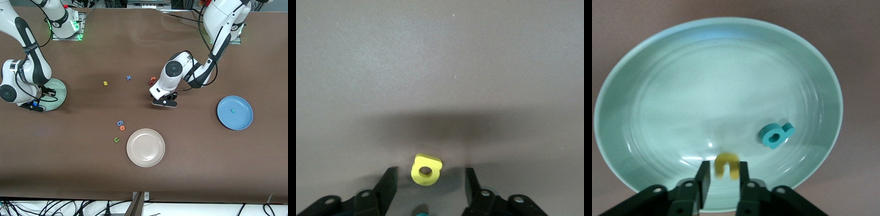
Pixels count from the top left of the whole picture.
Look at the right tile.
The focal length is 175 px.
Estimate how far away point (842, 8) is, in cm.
12.5
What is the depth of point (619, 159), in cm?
14.5
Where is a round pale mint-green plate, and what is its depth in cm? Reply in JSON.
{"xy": [646, 81], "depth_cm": 12.7}
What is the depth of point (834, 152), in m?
0.208
